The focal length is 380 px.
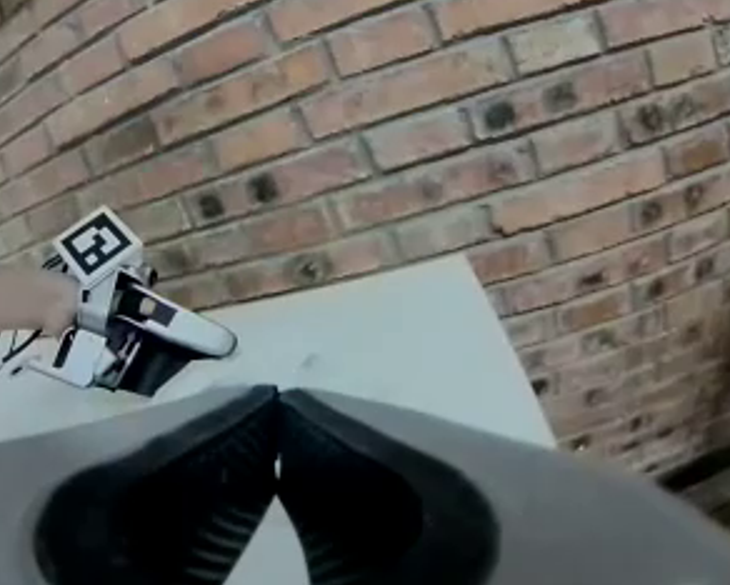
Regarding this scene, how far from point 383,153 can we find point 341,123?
0.061 metres

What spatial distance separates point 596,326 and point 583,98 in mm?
319

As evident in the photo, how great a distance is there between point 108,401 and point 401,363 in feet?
1.095

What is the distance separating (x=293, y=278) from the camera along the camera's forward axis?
0.507m

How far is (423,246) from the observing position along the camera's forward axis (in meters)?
0.483

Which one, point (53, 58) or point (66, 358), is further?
point (53, 58)

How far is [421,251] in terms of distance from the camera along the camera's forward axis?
1.594 ft

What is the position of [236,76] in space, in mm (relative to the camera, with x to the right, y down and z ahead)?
(-142, -249, 371)

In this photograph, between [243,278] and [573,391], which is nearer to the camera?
[243,278]

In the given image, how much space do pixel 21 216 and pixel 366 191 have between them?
57.3 centimetres

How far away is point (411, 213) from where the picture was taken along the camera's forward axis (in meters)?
0.462

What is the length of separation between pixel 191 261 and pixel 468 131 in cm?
40.2

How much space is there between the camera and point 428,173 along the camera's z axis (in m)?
0.437

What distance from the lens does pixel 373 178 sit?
439 mm

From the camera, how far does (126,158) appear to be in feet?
1.365

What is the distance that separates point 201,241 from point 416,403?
1.137 ft

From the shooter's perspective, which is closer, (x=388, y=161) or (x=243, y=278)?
(x=388, y=161)

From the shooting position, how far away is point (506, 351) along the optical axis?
33.1cm

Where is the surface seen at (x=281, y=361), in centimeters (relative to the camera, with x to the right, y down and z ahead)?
(-8.8, 7.6, 40.7)

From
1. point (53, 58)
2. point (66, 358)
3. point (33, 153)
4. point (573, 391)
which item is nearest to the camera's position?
point (66, 358)

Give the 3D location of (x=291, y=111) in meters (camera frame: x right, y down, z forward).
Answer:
(-0.079, -0.208, 0.396)

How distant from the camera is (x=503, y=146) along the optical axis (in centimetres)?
42.2

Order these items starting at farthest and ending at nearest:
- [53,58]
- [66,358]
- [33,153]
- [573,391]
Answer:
1. [573,391]
2. [33,153]
3. [53,58]
4. [66,358]
